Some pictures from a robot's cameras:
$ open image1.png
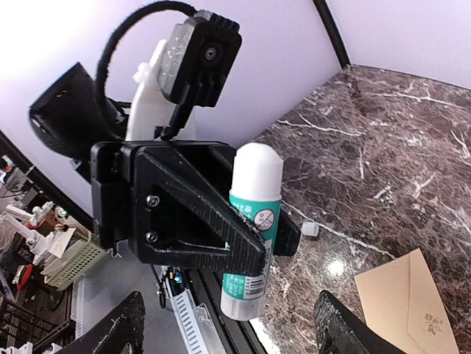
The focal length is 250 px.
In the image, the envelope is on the right.
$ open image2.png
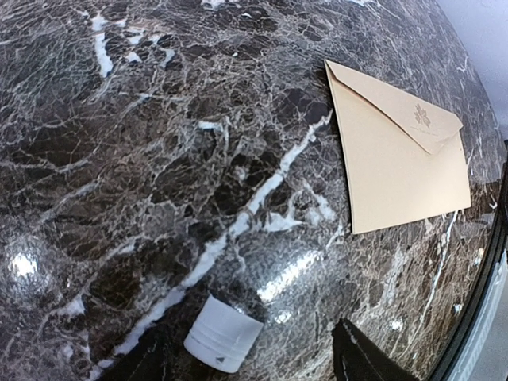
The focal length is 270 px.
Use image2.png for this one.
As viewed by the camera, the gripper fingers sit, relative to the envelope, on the left.
